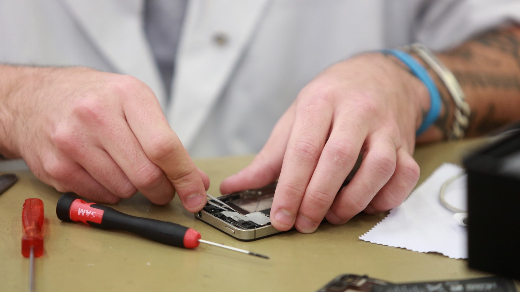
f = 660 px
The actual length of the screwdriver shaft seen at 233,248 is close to 45mm.
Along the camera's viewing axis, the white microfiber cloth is 484mm out.
